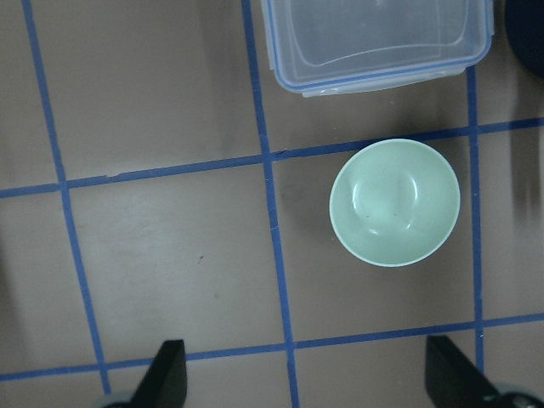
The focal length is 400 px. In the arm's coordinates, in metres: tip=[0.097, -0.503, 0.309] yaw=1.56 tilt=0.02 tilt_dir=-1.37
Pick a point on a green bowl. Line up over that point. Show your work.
Green bowl: pixel (395, 195)
Where the gripper would land: (290, 221)
Error right in the image ≈ 0.123 m
Error up in the image ≈ 0.028 m
Image right, in the arm's axes = (cos(yaw), sin(yaw)) = (cos(1.56), sin(1.56)) = (0.011, 1.000)
Image up, in the arm's axes = (-sin(yaw), cos(yaw)) = (-1.000, 0.011)
Move = error right * image right + error up * image up = 0.123 * (0.011, 1.000) + 0.028 * (-1.000, 0.011) = (-0.027, 0.123) m
New position = tip + move = (0.097, -0.503) + (-0.027, 0.123) = (0.070, -0.380) m
Distance to move = sqrt((-0.027)^2 + 0.123^2) = 0.126 m
Lined up already (within 0.02 m)? 0.126 >= 0.02, so no
